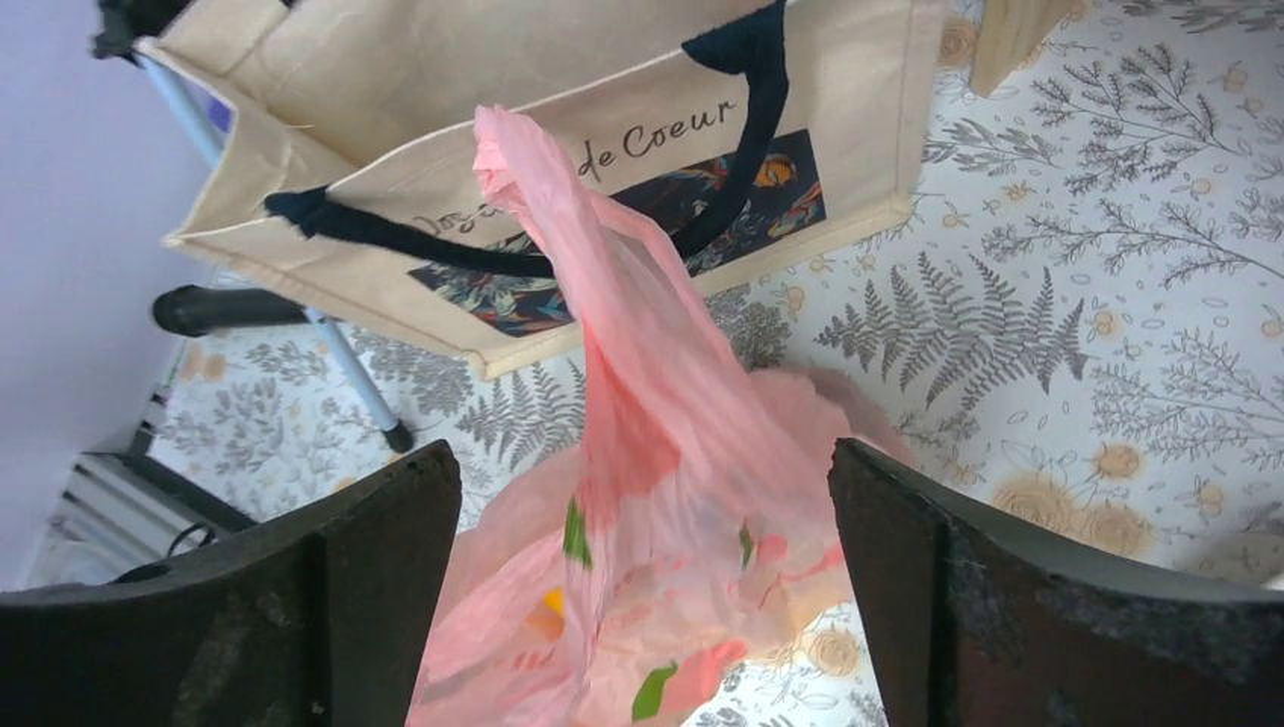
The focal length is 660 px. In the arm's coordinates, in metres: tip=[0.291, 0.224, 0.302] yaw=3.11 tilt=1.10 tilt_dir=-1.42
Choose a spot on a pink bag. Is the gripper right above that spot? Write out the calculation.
Pink bag: at (586, 567)
Spot straight below the gripper: (728, 467)
Error right in the picture ≈ -0.046 m
Error up in the picture ≈ -0.032 m
Picture right, in the arm's axes = (cos(yaw), sin(yaw)) = (cos(3.11), sin(3.11)) = (-1.000, 0.032)
Picture up, in the arm's axes = (-sin(yaw), cos(yaw)) = (-0.032, -1.000)
Move = error right · picture right + error up · picture up = -0.046 · (-1.000, 0.032) + (-0.032) · (-0.032, -1.000) = (0.047, 0.031) m
New position = tip + move = (0.291, 0.224) + (0.047, 0.031) = (0.338, 0.255) m
Distance to move = √(0.047² + 0.031²) = 0.056 m
Lined up (within 0.02 m)? 0.056 ≥ 0.02, so no
